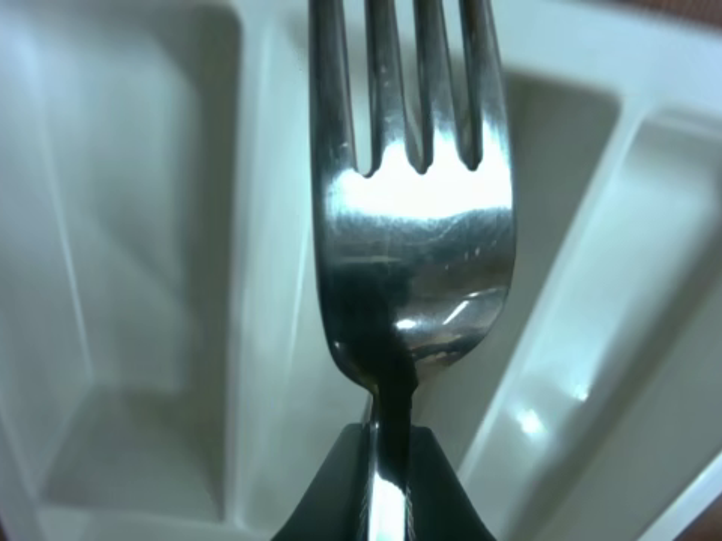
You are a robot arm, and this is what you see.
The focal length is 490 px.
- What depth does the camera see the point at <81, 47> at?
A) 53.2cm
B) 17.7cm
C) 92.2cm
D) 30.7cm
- B
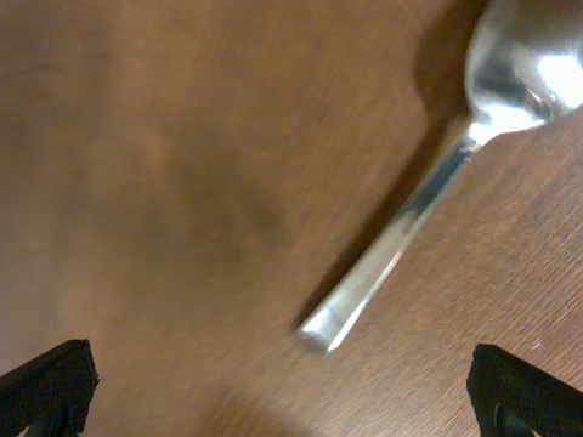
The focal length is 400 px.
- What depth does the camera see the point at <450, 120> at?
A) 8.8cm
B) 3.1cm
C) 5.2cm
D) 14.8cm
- D
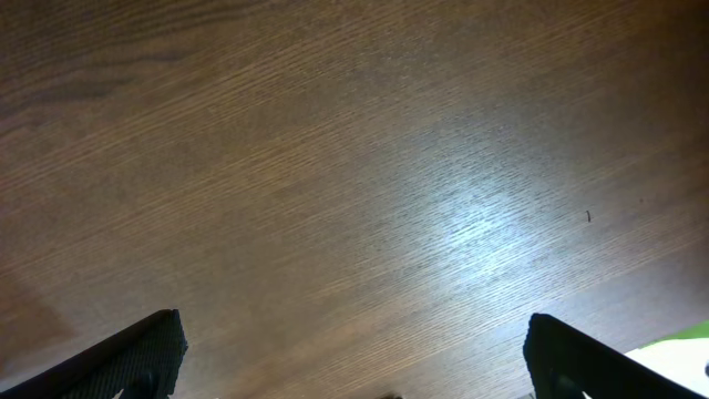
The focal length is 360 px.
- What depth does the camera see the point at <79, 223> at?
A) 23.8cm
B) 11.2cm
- A
